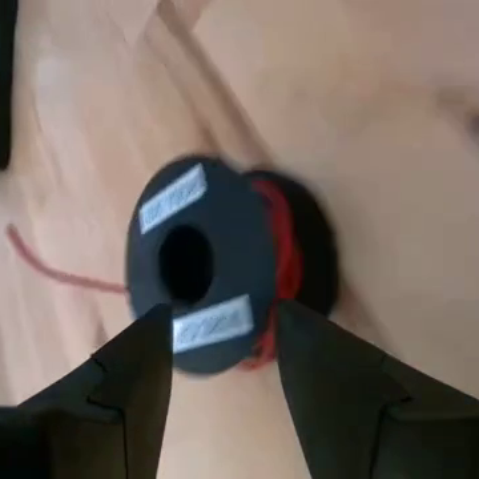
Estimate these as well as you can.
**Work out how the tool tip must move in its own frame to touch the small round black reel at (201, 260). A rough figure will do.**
It's 1 cm to the left, 0 cm up and 4 cm forward.

